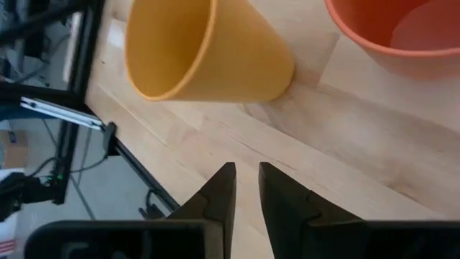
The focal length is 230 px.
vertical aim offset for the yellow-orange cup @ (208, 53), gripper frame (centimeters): up by 5.1
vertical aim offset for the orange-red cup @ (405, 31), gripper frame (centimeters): up by 6.4
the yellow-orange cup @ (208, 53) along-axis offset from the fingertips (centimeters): 2.4
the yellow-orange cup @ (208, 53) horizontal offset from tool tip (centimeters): left by 1.9
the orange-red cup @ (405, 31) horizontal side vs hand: right
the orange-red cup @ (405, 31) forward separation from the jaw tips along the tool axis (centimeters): 7.6
